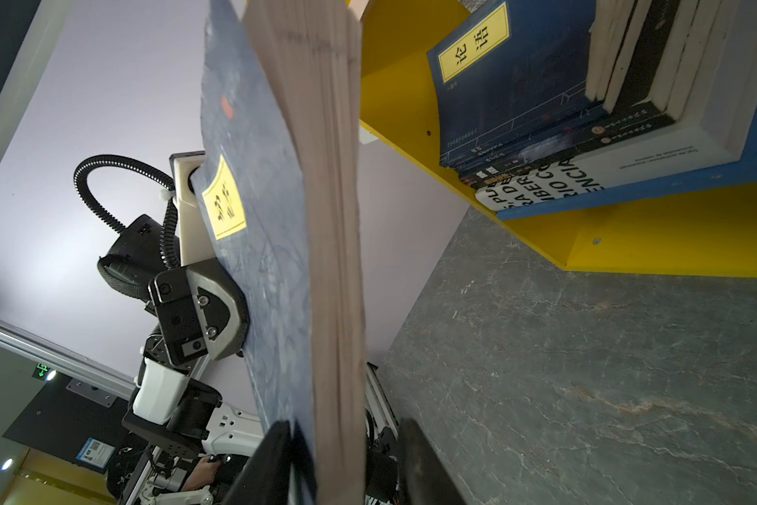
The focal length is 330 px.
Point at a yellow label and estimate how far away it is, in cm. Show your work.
Position in the image: (492, 30)
Opposite edges: (441, 71), (508, 18)
Apparent size = √((508 - 441)² + (71 - 18)²) = 85 px
Actual size ≈ 8.5 cm
Distance from the camera = focal length × actual size / apparent size = 330 × 8.5 / 85 = 33.0 cm
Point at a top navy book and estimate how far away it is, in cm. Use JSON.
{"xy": [508, 67], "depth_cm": 30.6}
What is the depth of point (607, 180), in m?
0.280
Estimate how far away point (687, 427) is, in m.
0.281
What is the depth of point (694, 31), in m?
0.220
